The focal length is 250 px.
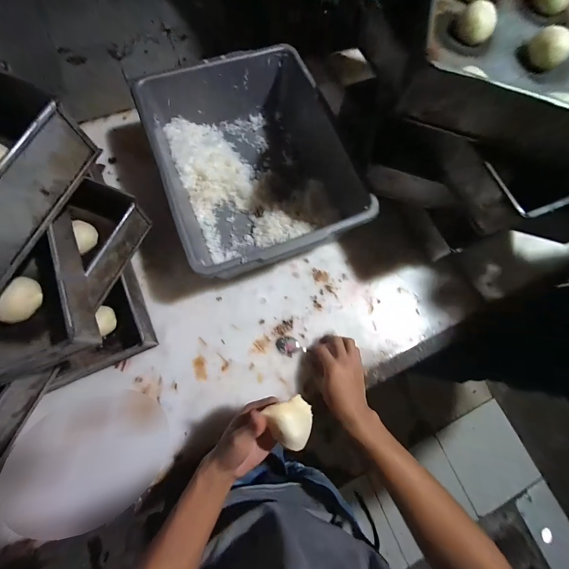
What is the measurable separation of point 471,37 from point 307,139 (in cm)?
29.5

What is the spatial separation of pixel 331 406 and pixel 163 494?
0.30m

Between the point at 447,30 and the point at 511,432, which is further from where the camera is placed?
the point at 511,432

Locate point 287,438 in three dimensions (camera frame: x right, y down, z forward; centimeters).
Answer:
(0.4, 18.4, 30.5)

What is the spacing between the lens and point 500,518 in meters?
1.14

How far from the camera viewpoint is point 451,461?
1.30 metres

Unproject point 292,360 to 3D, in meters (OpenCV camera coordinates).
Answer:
(0.014, 0.136, 0.454)

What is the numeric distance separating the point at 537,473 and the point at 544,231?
1477 millimetres

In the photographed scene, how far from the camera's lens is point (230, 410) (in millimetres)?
413

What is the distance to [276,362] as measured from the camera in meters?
0.46

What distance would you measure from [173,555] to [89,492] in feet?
0.92

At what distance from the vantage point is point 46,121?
23.7 cm

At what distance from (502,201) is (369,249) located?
0.30 m

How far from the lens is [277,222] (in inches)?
19.53

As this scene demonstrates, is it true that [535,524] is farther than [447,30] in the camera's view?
Yes

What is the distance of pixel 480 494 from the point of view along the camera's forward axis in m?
1.22

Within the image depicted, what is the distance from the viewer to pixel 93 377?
1.580ft

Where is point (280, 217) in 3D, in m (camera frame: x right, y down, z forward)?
(-0.008, -0.130, 0.496)

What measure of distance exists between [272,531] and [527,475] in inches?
62.65

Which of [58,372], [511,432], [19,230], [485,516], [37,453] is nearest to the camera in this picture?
[19,230]

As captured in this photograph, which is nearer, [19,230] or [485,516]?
[19,230]

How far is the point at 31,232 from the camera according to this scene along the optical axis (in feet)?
0.86

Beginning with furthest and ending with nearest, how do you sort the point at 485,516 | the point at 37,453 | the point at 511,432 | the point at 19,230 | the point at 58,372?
the point at 511,432 > the point at 485,516 > the point at 37,453 > the point at 58,372 > the point at 19,230
